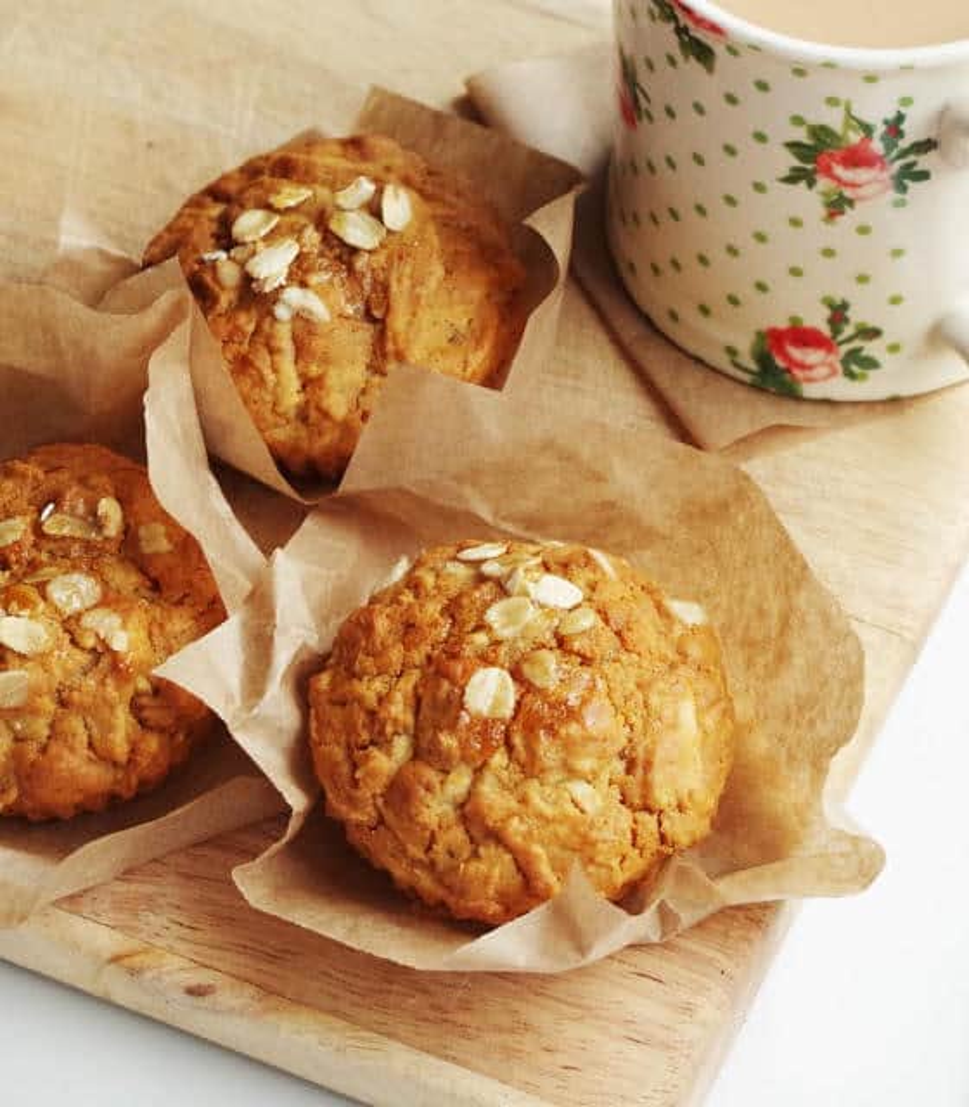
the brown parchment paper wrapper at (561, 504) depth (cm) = 56.6
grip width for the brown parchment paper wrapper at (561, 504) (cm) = 11.5
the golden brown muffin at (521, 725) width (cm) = 7.4
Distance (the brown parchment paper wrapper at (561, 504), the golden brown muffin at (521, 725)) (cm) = 6.6
